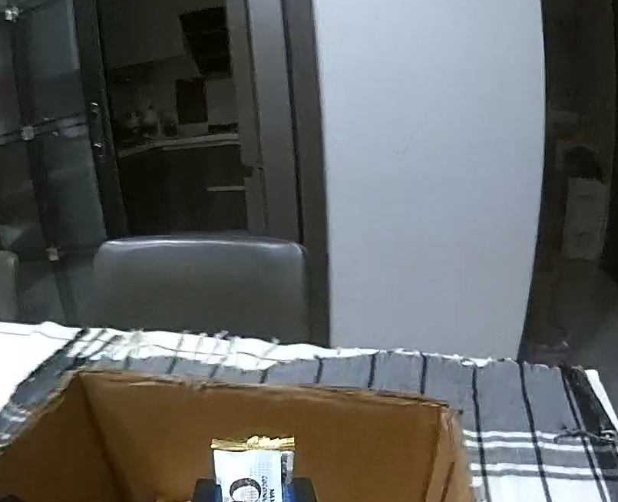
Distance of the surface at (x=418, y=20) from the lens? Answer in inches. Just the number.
43.9
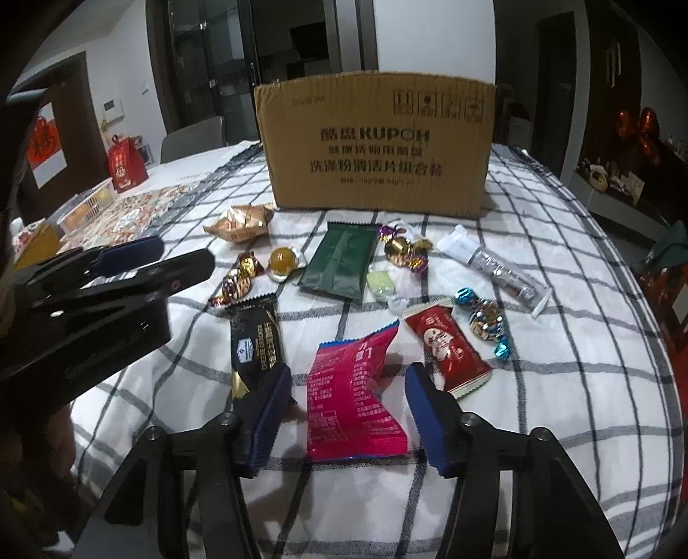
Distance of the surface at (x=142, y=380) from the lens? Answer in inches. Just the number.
6.1
